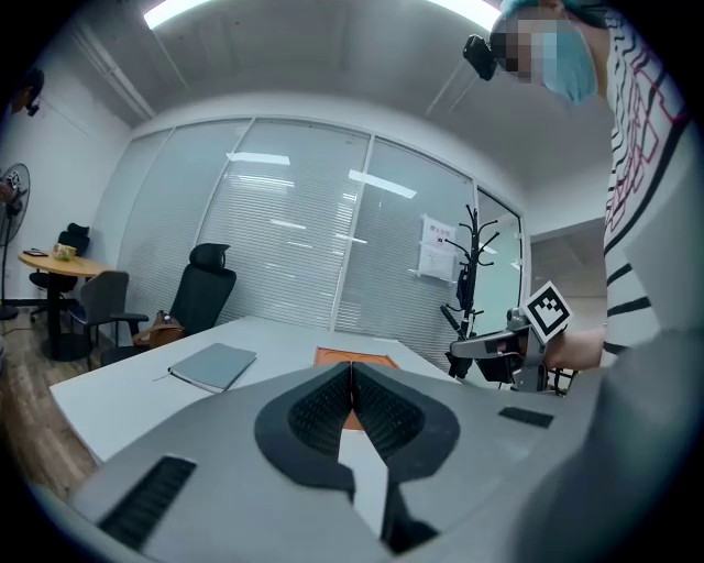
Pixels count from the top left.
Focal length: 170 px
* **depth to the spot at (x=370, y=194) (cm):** 115.8
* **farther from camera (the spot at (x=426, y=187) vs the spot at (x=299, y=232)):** spot at (x=426, y=187)
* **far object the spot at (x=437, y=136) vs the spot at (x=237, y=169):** spot at (x=437, y=136)
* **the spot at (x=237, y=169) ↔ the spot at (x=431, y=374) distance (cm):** 179.5
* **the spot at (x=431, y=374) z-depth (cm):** 59.0
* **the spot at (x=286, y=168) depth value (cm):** 106.1
